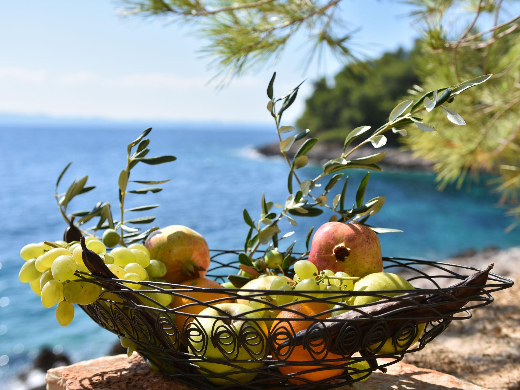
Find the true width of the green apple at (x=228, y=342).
about 7.2 centimetres

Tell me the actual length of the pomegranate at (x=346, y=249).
about 7.1 centimetres

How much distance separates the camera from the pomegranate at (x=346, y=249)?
about 52.5 centimetres

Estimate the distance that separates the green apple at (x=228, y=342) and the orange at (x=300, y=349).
about 6.3 centimetres

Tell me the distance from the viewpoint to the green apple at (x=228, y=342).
about 45.8 centimetres

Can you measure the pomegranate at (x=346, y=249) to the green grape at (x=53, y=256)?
about 28.4 centimetres

